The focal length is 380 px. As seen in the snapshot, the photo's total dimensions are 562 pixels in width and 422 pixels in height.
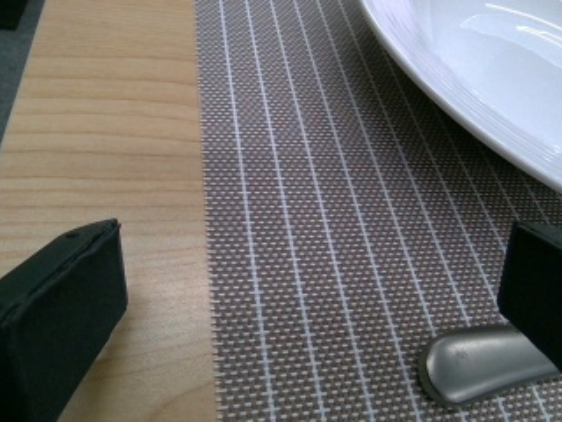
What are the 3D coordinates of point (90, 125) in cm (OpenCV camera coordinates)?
(-6.6, -3.0, 13.1)

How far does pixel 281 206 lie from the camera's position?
127mm

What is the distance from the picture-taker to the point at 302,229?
4.88 inches

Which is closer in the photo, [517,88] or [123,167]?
[123,167]

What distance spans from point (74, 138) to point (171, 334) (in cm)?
7.5

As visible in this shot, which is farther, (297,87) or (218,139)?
(297,87)

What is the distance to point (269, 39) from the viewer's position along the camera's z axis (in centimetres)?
17.3

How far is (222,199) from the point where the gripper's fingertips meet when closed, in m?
0.03

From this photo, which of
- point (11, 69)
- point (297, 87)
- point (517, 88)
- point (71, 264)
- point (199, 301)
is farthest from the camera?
point (11, 69)

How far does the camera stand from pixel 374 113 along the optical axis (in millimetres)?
159

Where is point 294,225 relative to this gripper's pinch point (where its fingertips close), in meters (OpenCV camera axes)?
(-0.004, -0.003, 0.010)

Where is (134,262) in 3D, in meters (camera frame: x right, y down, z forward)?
(-0.042, 0.015, 0.108)

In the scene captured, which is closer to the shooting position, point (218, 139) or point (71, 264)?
point (71, 264)

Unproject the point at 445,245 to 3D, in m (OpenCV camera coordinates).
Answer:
(0.056, 0.012, 0.131)

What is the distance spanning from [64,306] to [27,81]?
4.40 inches

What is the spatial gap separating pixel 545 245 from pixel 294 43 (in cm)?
13.8

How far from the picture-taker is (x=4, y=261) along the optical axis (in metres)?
0.10

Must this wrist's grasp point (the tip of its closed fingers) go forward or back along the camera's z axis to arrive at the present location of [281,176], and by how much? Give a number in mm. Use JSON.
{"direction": "forward", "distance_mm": 20}

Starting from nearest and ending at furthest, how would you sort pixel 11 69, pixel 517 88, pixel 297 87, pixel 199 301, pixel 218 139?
1. pixel 199 301
2. pixel 218 139
3. pixel 297 87
4. pixel 517 88
5. pixel 11 69

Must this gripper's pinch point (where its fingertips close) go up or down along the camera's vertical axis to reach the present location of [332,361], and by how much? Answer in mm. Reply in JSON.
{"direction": "down", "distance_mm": 33}

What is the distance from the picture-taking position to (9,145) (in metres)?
0.12

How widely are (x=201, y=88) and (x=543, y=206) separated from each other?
0.464ft

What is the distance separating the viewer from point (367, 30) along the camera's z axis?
189 mm

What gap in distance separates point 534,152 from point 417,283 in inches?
2.10

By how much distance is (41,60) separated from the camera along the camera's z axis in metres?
0.14

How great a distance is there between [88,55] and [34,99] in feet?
0.10

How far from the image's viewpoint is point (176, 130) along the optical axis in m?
0.14
